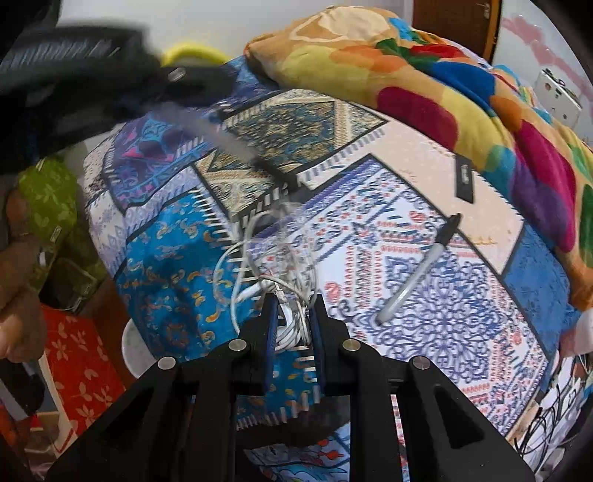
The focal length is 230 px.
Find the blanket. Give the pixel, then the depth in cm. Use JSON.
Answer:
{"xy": [426, 82], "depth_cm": 23.6}

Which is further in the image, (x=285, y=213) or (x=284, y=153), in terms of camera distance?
(x=284, y=153)

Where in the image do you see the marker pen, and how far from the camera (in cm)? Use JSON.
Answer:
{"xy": [419, 271], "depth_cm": 16.8}

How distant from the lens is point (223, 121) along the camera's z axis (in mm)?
300

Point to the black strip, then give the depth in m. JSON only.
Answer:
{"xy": [465, 178], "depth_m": 0.196}

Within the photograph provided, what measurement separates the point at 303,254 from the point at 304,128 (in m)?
0.178

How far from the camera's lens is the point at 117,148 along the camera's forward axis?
285mm

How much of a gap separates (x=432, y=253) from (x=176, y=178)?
297 millimetres

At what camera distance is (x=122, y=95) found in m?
0.065

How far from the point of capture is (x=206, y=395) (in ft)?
0.169

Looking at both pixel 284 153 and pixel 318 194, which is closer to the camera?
pixel 318 194

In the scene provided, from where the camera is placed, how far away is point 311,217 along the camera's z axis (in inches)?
8.09

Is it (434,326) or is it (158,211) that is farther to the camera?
(158,211)

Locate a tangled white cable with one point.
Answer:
(259, 274)

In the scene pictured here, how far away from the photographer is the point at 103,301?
0.714 meters

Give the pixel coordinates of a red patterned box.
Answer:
[78,367]

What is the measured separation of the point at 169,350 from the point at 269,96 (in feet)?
1.275

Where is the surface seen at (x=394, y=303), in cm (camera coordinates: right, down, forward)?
(8.1, 4.5, 16.0)

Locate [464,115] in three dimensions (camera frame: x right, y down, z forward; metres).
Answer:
(0.250, -0.187, 0.216)

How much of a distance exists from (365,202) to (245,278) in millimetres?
129

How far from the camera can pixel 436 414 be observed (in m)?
0.040

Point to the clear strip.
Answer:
(230, 141)

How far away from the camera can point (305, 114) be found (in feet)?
0.941
